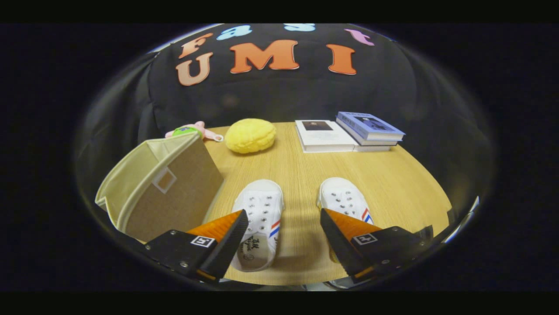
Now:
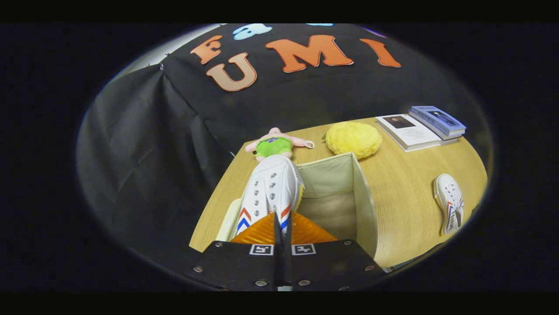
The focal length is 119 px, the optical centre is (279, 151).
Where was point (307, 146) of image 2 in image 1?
[215, 139]
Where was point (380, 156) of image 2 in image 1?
[272, 154]
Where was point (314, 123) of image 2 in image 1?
hidden
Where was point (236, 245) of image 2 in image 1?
on the gripper
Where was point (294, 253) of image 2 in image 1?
on the gripper
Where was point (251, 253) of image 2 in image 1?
on the gripper
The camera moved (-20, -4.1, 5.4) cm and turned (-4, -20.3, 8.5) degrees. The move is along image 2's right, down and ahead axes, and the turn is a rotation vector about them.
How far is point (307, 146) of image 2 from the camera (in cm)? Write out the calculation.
Match in image 1: (215, 139)
Lens distortion: too large to triangulate
Depth by eye ~ 39.7 cm
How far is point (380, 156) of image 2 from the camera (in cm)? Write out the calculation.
Match in image 1: (272, 154)
Lens distortion: too large to triangulate
Depth by eye ~ 25.5 cm
